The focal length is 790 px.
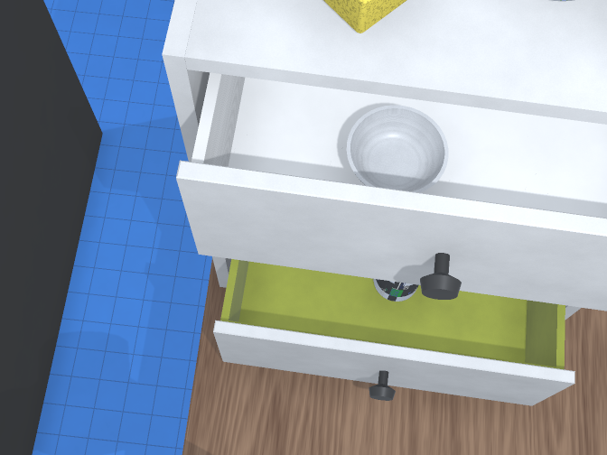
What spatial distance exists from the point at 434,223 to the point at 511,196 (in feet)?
0.553

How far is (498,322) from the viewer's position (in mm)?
929

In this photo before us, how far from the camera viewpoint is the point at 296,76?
0.497 metres

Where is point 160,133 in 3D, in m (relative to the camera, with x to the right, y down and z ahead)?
(-0.312, -0.205, 1.727)

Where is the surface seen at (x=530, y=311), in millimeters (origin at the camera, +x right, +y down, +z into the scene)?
(262, 97, 918)

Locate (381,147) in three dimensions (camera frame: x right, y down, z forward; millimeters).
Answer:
(63, -65, 646)

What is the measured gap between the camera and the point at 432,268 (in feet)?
1.873

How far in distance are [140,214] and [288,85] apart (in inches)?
41.14

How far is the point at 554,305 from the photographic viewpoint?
832mm

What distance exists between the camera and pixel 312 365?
2.805 feet

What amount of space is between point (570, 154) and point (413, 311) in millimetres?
333

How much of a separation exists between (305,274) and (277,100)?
325 millimetres

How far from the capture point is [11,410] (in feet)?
4.411

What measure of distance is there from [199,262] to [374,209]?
1167 millimetres

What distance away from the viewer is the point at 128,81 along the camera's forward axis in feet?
5.814

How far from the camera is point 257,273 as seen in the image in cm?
94.3

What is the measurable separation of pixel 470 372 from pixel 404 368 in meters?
0.067

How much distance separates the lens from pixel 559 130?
0.660 metres
